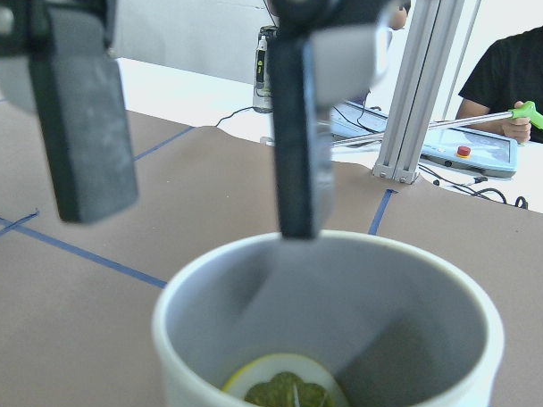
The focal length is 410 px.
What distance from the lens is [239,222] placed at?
1.798ft

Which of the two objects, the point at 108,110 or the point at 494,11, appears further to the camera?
the point at 494,11

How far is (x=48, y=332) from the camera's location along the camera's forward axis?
0.372m

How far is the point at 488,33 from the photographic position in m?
2.170

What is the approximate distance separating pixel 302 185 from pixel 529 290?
46.6cm

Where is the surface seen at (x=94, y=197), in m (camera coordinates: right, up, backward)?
(-0.044, 0.001, -0.103)

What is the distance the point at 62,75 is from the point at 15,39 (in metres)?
0.013

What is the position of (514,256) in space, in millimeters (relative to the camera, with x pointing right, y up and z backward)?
(316, -69, -533)

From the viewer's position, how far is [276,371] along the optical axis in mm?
183

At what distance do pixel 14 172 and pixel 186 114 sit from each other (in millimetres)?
610

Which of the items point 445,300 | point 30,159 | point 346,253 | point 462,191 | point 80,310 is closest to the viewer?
point 445,300

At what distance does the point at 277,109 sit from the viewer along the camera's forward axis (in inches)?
4.44

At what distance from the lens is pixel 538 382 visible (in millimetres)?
368

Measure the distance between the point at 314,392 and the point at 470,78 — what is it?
1.561 m

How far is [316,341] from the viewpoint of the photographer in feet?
0.615

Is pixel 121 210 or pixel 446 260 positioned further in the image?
pixel 446 260

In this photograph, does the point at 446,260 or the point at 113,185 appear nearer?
the point at 113,185

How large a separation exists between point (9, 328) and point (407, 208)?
51.3cm

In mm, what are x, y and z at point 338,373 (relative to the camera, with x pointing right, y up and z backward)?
(31, -78, -188)

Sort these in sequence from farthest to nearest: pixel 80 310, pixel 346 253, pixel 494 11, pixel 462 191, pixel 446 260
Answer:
pixel 494 11 > pixel 462 191 > pixel 446 260 > pixel 80 310 > pixel 346 253

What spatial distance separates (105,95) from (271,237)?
0.094 meters

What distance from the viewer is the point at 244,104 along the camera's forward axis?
128.7 centimetres

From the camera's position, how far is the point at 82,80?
0.097 m
